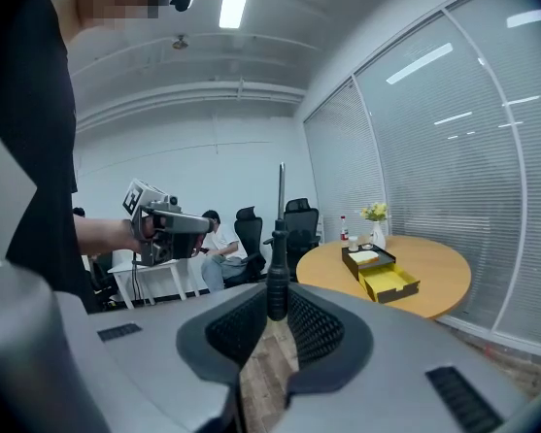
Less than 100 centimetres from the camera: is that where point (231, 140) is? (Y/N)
N.
